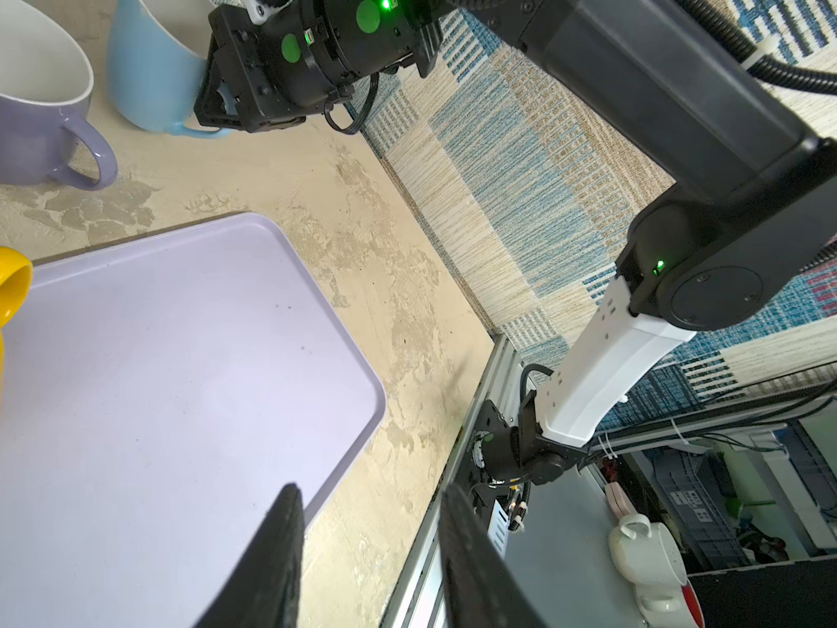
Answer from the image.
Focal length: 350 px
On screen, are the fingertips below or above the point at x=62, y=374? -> below
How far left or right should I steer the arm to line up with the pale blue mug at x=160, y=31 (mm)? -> 162 mm left
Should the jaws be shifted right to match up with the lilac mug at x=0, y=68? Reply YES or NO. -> NO
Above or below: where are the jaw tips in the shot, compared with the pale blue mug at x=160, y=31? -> below
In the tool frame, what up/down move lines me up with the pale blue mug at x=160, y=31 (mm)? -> 140 mm up
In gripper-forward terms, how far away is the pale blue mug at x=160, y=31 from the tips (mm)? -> roughly 261 mm
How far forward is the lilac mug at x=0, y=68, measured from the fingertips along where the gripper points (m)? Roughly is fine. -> roughly 0.25 m
